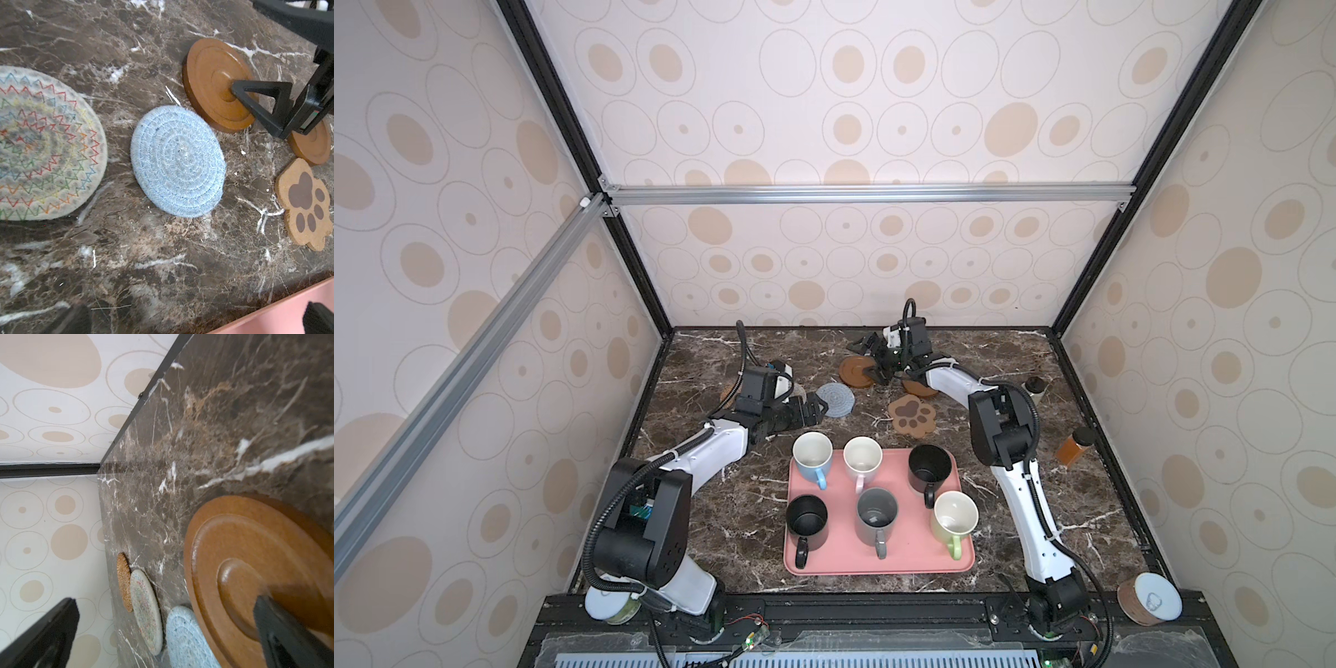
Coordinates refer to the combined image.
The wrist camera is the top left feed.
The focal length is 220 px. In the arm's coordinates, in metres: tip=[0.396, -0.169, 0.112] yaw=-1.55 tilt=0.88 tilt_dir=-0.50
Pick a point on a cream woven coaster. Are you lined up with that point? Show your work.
Cream woven coaster: pixel (7, 142)
Where the gripper would land if lowered vertically: (132, 290)
Gap right in the picture ~ -0.094 m
Gap up in the picture ~ 0.094 m
Picture right, in the arm's axes = (cos(yaw), sin(yaw)) = (cos(-1.55), sin(-1.55)) = (0.021, -1.000)
Picture up, in the arm's axes = (-sin(yaw), cos(yaw)) = (1.000, 0.021)
Move = gap right * picture right + gap up * picture up = -0.094 * (0.021, -1.000) + 0.094 * (1.000, 0.021) = (0.092, 0.096) m
Goal = tip + move = (0.396, -0.169) + (0.092, 0.096) = (0.488, -0.073) m
Distance to move = sqrt(0.092**2 + 0.096**2) = 0.133 m
Lined up (within 0.02 m)? 0.133 >= 0.02, so no
